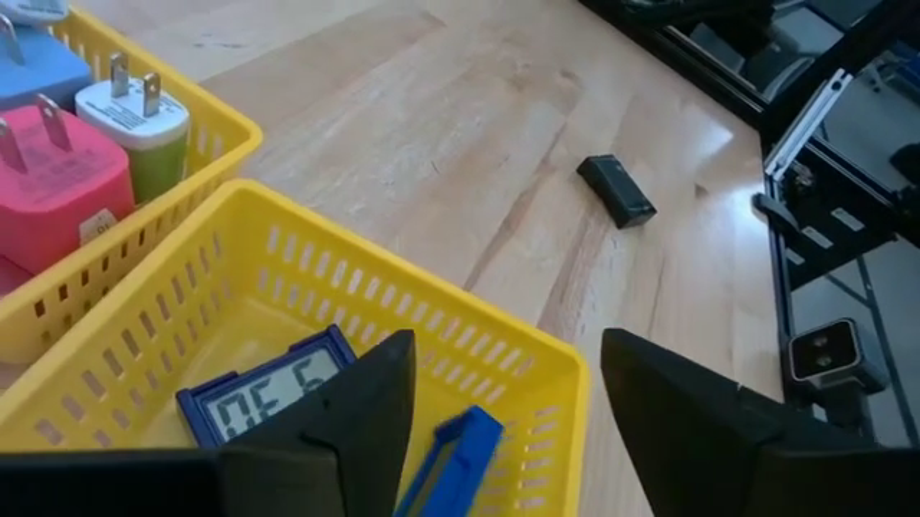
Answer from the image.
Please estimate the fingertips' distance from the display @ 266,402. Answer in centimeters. The fingertips are 10.8 cm from the display @ 266,402.
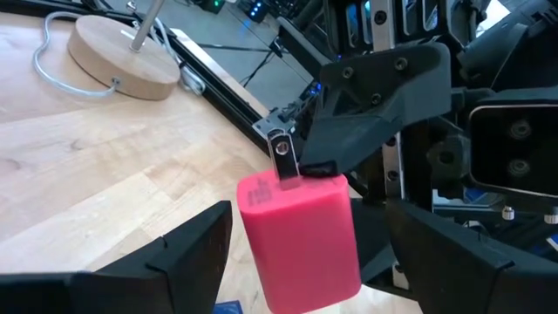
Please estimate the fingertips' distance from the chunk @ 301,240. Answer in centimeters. The fingertips are 2.7 cm from the chunk @ 301,240.
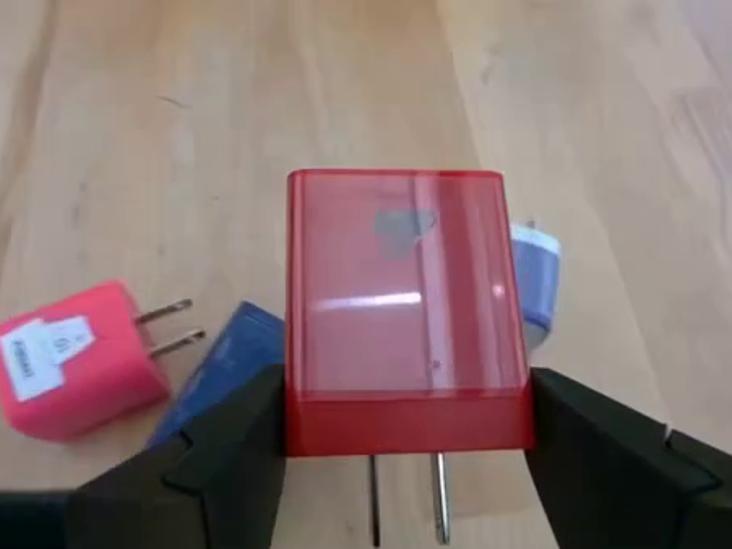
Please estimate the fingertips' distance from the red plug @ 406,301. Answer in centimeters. The fingertips are 2.1 cm from the red plug @ 406,301.
